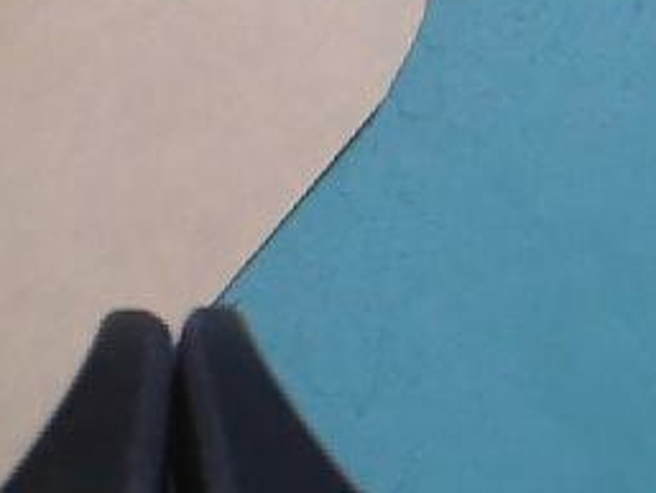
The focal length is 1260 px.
(1) Is point (218, 295) further away from the camera than point (156, 348)? (yes/no)
Solution: yes
(2) Which has the larger distance to the camera, point (220, 376) or point (151, 185)?
Solution: point (151, 185)
(3) Along the viewing direction, how far away is point (299, 361) (cm)?
Solution: 36.7cm
(4) Next, the distance between point (190, 484) and point (299, 361). Give it in cm.
Solution: 26.8cm
(5) So how far is point (356, 146) from point (218, 295) (cm)?
Solution: 6.8cm
(6) Estimate how far from the lens point (356, 146) is. Give it in cm.
Solution: 39.8cm
